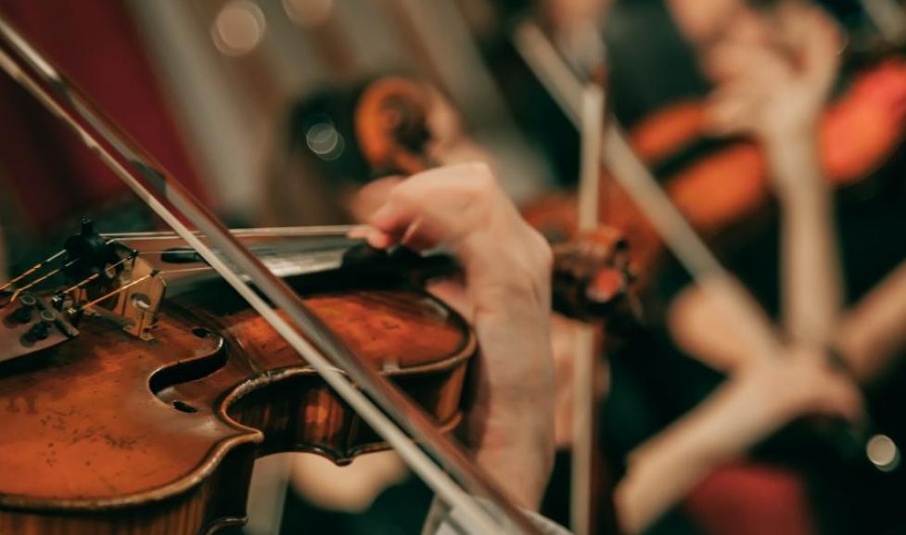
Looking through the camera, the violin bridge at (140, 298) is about 508mm away.
